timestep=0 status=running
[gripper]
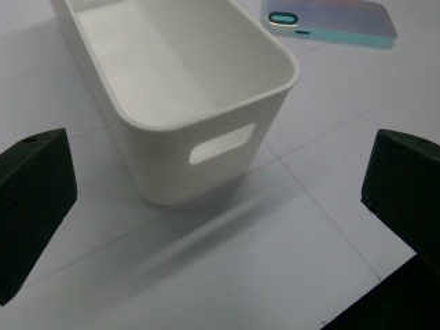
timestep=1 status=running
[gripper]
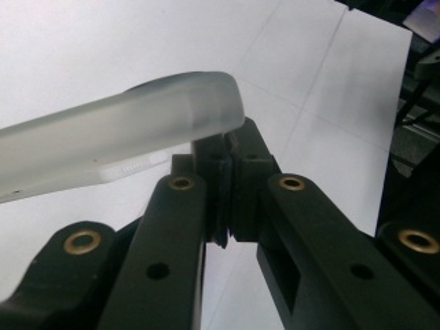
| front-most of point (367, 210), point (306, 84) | Point (367, 210). |
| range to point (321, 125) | 349 mm. |
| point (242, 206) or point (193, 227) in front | Point (193, 227). |
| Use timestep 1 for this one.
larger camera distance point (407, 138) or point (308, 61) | Point (407, 138). |
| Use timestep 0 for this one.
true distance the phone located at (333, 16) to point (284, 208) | 259 mm. |
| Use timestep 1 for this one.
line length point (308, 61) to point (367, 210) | 208 mm. |
